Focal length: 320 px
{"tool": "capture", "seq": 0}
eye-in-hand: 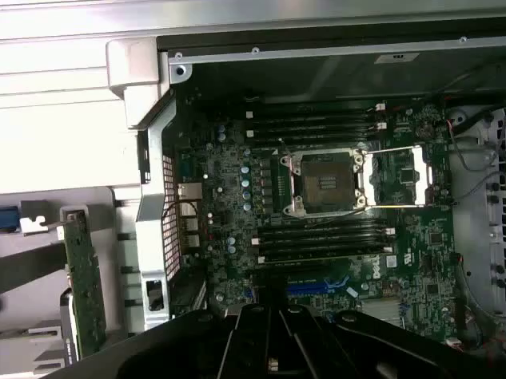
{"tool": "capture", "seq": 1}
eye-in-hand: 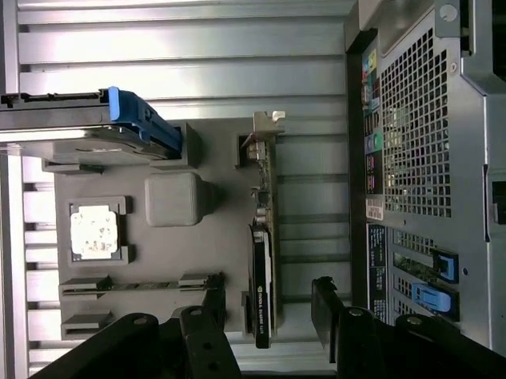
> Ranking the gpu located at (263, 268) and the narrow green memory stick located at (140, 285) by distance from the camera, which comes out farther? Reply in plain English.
The narrow green memory stick is further away.
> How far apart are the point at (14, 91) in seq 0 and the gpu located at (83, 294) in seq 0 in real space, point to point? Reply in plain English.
The distance is about 10.1 inches.
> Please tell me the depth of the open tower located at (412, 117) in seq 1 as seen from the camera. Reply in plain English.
Approximately 8.3 inches.
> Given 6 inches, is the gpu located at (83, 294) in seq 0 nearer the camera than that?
no
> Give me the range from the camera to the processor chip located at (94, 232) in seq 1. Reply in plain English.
It's roughly 11.4 inches from the lens.
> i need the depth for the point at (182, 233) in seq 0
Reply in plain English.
Somewhere near 12.9 inches.
